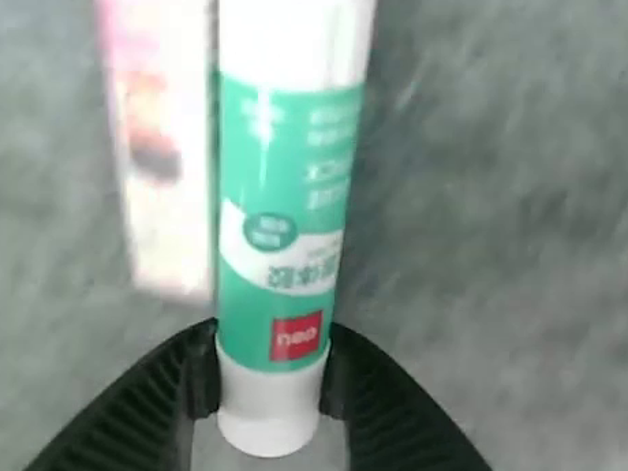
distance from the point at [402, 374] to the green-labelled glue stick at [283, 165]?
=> ~4.8 centimeters.
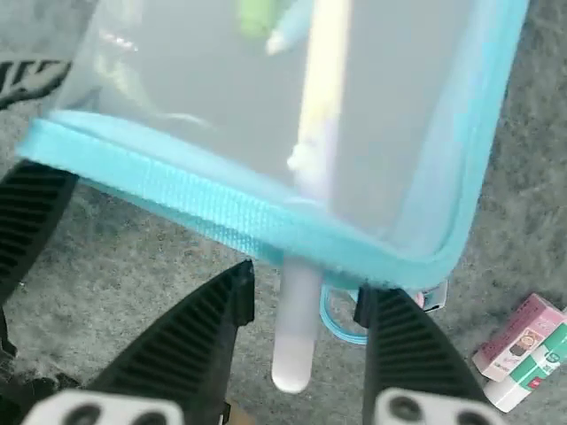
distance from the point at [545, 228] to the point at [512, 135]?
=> ~6.1 centimeters.
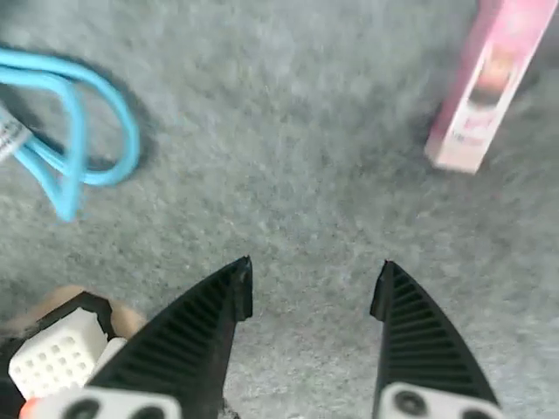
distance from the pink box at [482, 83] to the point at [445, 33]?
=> ~2.2 centimeters.
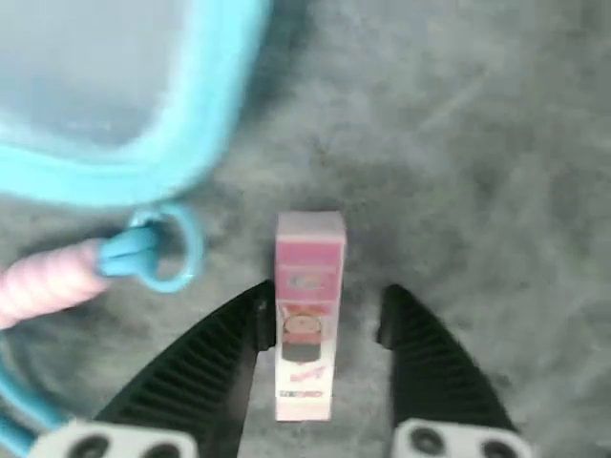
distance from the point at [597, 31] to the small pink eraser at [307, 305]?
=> ~8.9 centimeters.
